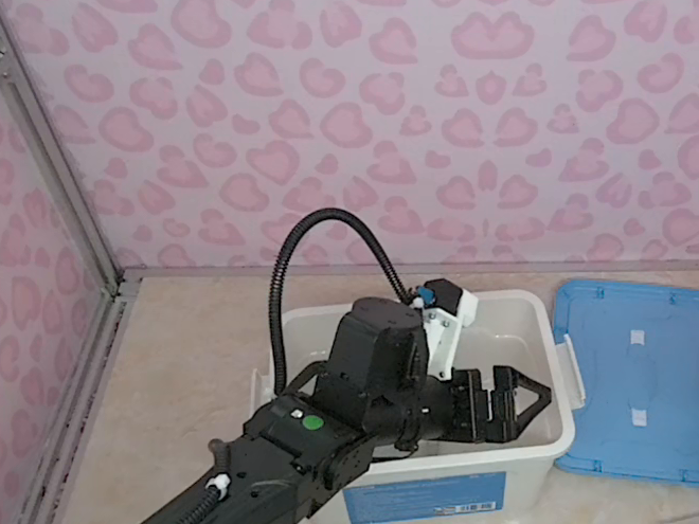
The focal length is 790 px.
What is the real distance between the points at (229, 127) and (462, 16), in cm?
35.0
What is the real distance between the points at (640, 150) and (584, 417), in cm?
38.5
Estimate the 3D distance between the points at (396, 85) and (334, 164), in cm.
15.4
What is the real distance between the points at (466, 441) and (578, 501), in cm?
34.3
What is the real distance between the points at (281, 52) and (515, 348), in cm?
47.7
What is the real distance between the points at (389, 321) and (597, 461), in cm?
49.1
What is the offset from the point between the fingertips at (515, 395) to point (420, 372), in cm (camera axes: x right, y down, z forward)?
-9.2, -2.5, -4.3
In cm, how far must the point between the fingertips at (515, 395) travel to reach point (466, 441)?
11.1
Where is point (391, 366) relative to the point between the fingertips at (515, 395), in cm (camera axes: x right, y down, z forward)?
-11.1, -3.5, -15.7
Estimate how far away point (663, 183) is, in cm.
115.4
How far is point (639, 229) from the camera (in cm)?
121.3
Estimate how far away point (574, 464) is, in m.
1.00
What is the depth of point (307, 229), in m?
0.63
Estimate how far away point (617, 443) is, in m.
1.03
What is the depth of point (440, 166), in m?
1.13
